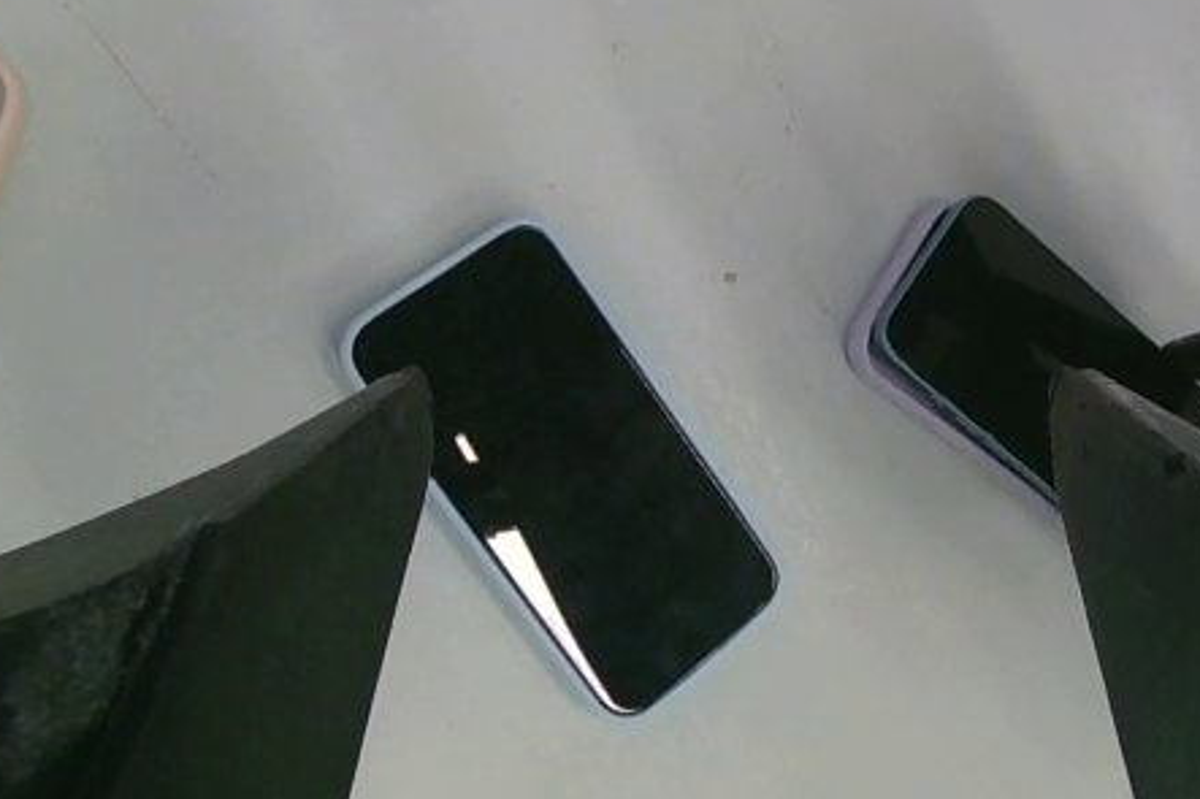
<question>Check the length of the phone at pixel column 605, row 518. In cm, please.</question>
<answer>14.7 cm</answer>
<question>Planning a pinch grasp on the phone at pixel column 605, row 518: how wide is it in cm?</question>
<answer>6.8 cm</answer>
